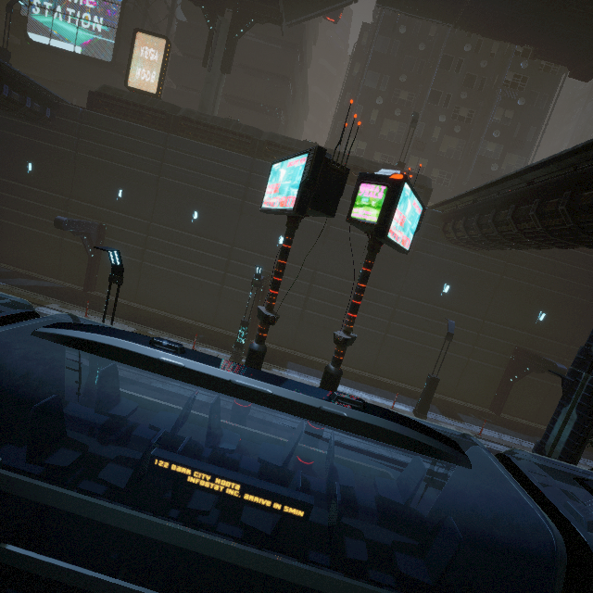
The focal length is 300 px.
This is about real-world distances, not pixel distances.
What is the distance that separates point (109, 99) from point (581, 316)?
115 ft

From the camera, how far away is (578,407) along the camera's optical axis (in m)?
7.70

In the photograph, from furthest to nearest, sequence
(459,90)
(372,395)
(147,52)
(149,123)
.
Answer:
(147,52) → (459,90) → (149,123) → (372,395)

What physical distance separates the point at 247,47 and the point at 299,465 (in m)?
35.2

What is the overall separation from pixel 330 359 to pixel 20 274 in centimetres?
2240

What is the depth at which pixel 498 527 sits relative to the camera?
14.0 feet

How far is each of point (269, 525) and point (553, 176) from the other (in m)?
13.3

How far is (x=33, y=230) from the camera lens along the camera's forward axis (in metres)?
21.2

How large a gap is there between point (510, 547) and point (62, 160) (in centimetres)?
2818

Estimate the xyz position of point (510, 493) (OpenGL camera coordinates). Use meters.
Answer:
(3.06, -2.82, -4.25)

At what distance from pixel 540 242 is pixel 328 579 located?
14.2 metres

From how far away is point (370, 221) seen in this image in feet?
23.5

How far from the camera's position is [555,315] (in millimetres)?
20000

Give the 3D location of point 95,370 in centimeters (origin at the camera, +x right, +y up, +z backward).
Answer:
(-624, -229, -923)

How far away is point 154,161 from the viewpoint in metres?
20.0

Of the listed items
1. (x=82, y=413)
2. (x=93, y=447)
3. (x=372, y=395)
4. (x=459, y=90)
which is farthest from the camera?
(x=459, y=90)

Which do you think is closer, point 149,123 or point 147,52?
point 149,123

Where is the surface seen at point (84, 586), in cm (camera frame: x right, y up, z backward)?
(-263, -360, -368)

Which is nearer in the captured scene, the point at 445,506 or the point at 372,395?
the point at 445,506

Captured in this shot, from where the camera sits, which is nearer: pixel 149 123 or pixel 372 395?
pixel 372 395

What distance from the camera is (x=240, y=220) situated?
20391 mm

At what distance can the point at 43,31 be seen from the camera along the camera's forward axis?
29078 millimetres

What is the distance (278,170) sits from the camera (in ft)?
27.8
